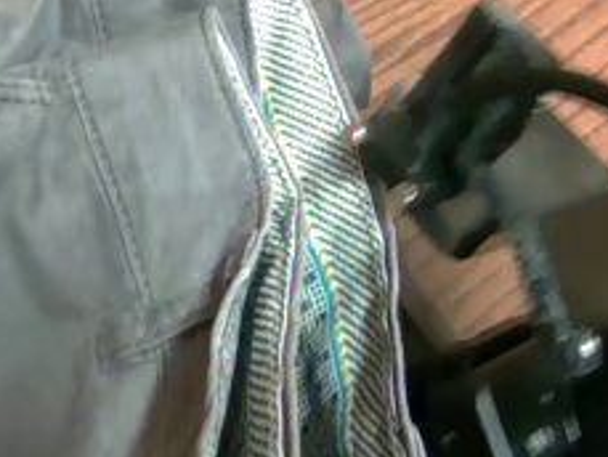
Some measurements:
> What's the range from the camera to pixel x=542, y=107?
21.6 cm
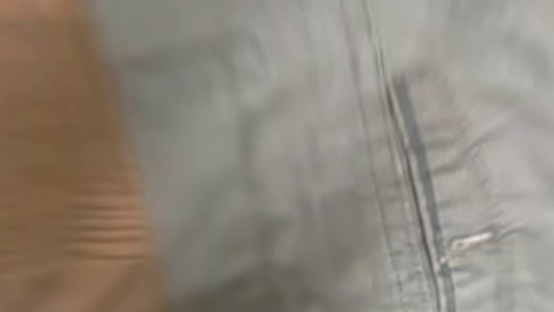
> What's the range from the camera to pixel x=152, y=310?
26.4 cm
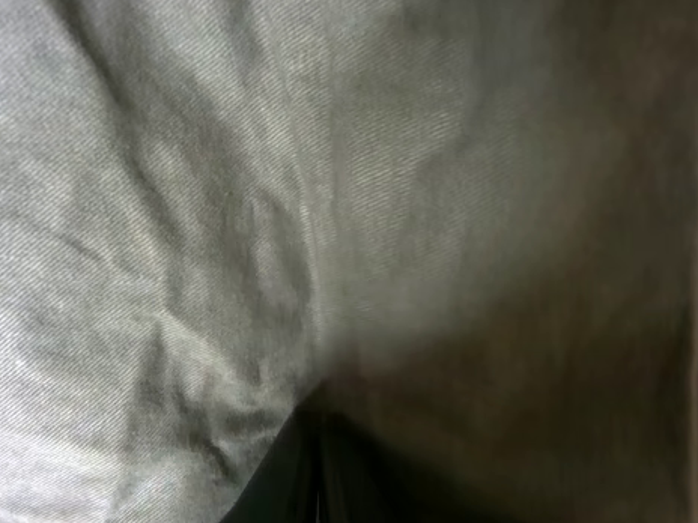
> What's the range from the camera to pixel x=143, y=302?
8.5 cm
